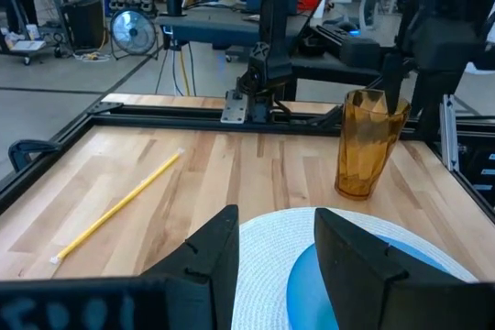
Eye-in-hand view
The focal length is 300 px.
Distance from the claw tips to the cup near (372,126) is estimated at thirty-four centimetres.
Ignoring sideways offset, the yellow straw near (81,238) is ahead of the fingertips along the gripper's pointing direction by twenty-three centimetres.
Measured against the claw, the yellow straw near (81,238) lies left.
